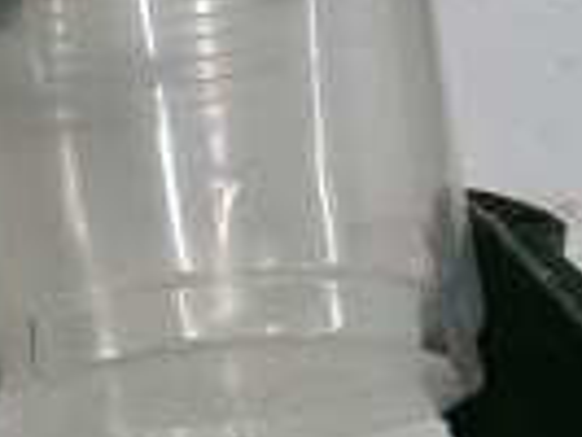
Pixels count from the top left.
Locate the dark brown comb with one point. This photo doesn't show any dark brown comb.
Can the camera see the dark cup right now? No
Along the viewing direction, how far away is the cup at (190, 72)? 8.1 centimetres
